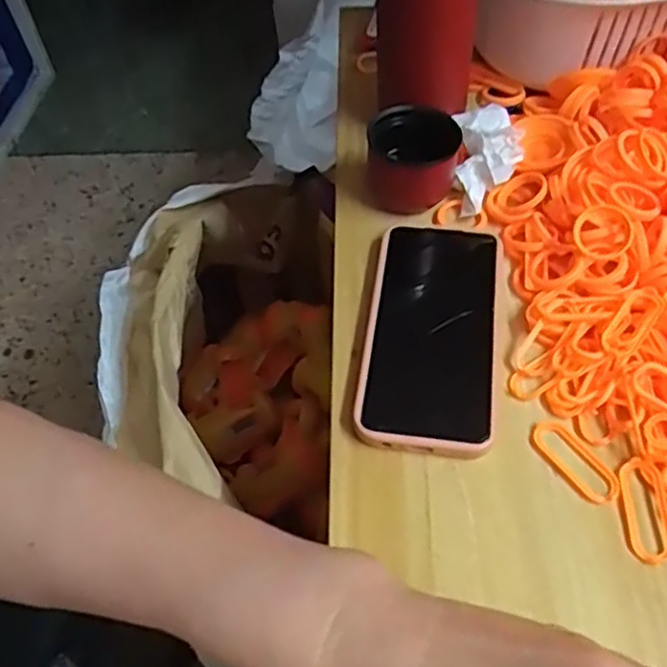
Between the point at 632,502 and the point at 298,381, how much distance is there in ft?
1.731

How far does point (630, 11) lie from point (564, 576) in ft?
1.298

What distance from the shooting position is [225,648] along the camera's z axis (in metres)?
0.225

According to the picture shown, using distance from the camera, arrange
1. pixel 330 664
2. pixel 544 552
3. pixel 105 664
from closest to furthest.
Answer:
pixel 330 664
pixel 544 552
pixel 105 664

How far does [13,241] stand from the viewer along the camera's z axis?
157.3 centimetres

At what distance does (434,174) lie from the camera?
1.552 feet

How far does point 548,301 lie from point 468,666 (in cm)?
26.6

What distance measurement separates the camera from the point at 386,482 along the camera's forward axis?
14.89 inches

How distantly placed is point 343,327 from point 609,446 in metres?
0.174

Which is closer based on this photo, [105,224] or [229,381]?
[229,381]

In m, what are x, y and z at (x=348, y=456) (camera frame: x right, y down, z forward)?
(0.008, 0.068, 0.386)

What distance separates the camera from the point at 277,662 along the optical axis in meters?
0.216

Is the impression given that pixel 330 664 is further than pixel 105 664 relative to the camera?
No

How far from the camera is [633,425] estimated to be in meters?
0.381

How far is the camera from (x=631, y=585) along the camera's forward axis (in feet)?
1.118

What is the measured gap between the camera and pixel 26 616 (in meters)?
0.544

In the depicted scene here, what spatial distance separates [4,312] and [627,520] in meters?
1.352

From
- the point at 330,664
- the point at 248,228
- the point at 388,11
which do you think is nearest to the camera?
the point at 330,664

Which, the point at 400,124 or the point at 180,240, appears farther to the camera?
the point at 180,240

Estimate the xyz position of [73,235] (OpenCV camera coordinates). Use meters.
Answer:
(-0.575, -0.217, 1.535)

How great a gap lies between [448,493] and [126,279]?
459mm

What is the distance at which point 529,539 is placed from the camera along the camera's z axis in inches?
13.97

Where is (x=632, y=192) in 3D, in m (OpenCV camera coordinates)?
(0.193, -0.091, 0.449)
